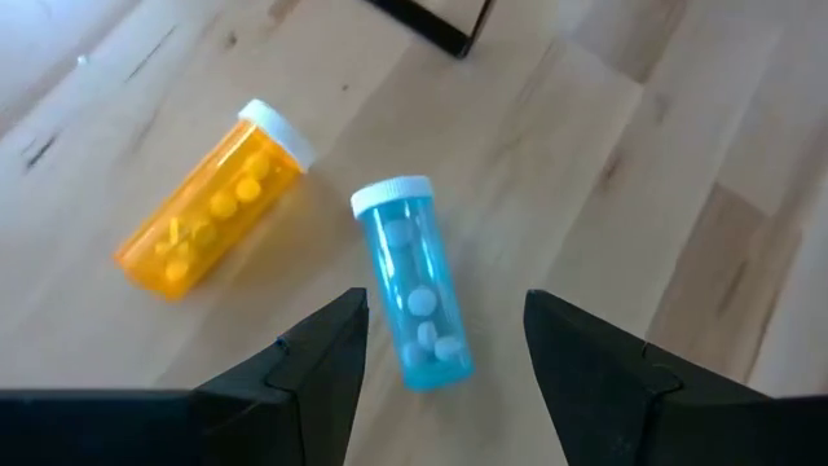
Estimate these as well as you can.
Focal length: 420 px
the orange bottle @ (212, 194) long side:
6 centimeters
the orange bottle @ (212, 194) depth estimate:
13 centimeters
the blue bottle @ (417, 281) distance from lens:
13 centimeters
